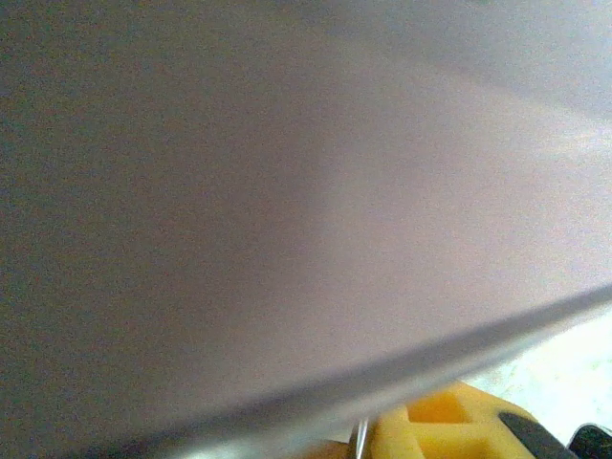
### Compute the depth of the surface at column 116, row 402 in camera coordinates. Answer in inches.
3.7 inches

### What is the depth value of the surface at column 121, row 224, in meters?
0.091 meters

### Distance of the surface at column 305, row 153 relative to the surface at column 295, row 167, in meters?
0.006 meters

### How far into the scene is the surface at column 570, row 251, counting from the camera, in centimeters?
22.2 centimeters

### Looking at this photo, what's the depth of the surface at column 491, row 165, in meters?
0.171 meters

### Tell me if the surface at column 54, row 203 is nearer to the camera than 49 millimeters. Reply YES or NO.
NO

